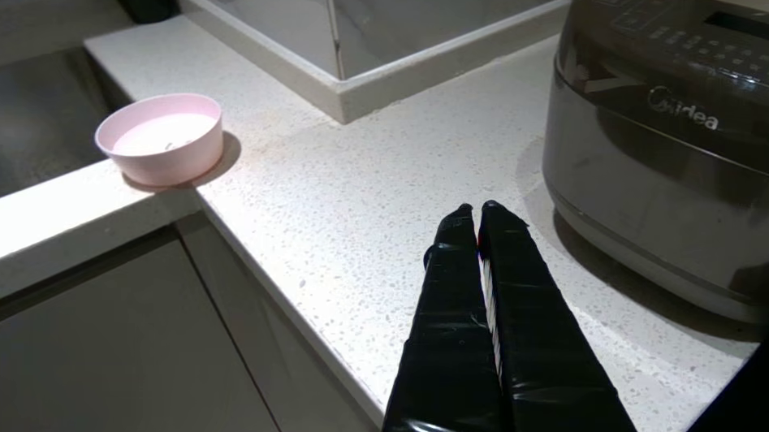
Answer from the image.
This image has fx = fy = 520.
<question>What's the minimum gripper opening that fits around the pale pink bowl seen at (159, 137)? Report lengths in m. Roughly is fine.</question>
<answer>Approx. 0.12 m</answer>
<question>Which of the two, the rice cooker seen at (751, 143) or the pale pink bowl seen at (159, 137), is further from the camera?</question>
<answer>The pale pink bowl</answer>
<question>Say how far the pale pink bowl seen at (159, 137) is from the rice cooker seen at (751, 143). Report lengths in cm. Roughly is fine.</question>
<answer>Approx. 55 cm</answer>
